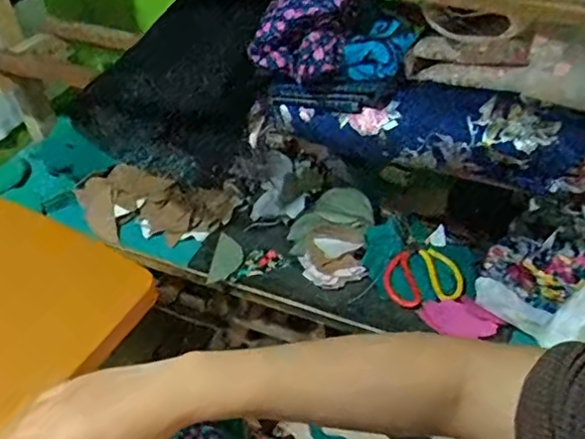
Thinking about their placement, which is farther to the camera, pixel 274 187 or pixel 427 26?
pixel 274 187

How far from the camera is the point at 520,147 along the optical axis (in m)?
0.698

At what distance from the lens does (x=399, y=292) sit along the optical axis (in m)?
0.924

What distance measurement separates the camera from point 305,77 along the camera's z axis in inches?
29.37

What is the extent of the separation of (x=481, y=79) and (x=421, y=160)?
0.125m

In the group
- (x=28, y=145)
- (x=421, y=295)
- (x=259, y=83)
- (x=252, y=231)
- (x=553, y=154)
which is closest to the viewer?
(x=553, y=154)

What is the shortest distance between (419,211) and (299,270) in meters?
0.310

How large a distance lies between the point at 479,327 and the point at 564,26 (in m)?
0.434

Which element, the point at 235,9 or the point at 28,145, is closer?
the point at 235,9

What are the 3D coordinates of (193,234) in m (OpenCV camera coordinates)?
(-0.179, 0.028, 1.062)

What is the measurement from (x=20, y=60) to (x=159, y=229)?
0.397 m

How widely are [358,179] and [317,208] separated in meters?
0.199

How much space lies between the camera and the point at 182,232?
1.068m

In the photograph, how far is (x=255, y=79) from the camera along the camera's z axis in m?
0.806

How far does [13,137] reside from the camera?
1.265m

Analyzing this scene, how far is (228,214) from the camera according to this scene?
3.481ft

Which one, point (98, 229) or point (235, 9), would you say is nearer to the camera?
point (235, 9)

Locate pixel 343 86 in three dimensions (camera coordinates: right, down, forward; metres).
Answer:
(0.067, -0.174, 0.776)

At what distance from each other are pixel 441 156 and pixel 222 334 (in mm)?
754

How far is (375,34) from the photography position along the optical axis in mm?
762

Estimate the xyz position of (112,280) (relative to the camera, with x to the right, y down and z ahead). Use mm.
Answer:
(-276, 94, 908)

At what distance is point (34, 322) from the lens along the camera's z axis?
88.9cm

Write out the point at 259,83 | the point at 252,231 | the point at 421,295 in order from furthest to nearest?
the point at 252,231
the point at 421,295
the point at 259,83
